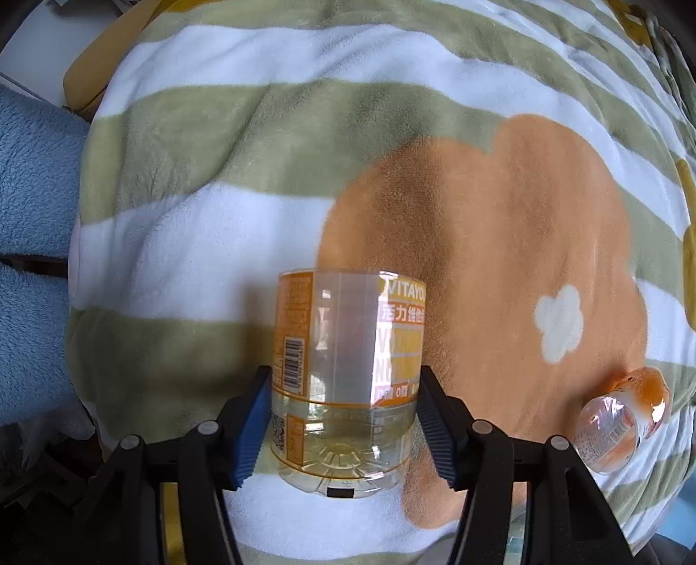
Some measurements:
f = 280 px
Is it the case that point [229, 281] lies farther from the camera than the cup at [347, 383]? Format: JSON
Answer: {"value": true}
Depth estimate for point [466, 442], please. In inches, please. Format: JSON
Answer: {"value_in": 2.7}
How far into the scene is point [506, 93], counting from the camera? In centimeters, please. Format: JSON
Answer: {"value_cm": 13.6}
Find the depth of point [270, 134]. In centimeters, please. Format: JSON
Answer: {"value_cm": 12.4}
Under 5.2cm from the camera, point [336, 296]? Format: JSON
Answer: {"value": false}
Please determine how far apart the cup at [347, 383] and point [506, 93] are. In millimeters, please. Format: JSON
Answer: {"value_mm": 199}
